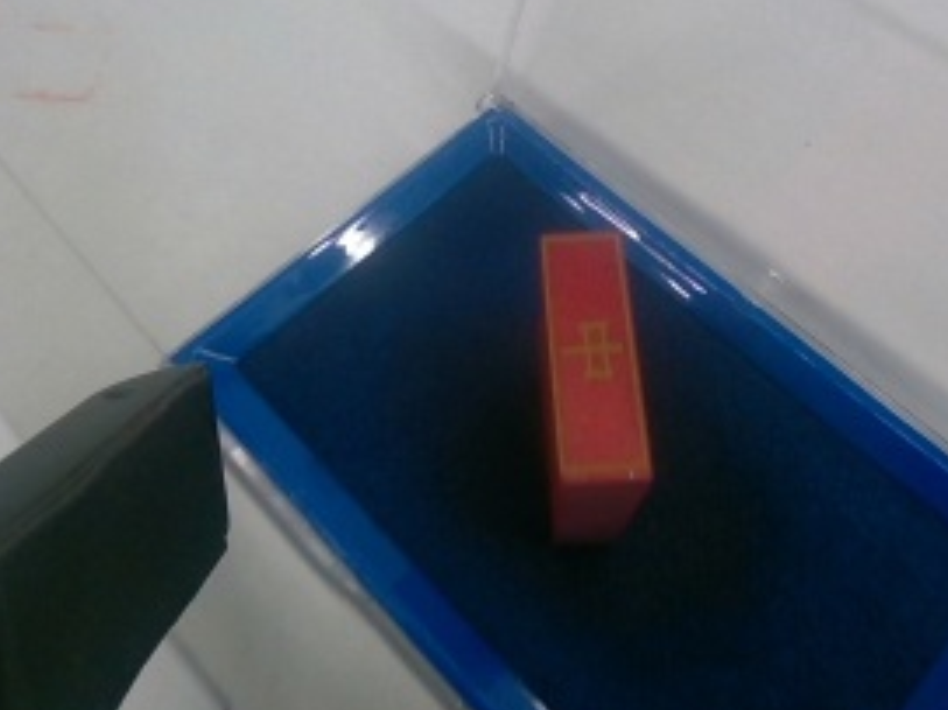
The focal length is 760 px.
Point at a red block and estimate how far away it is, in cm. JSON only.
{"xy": [592, 382], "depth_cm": 8.8}
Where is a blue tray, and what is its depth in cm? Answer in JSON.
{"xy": [365, 501], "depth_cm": 12.5}
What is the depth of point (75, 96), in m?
0.18
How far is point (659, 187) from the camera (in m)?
0.17
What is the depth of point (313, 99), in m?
0.18
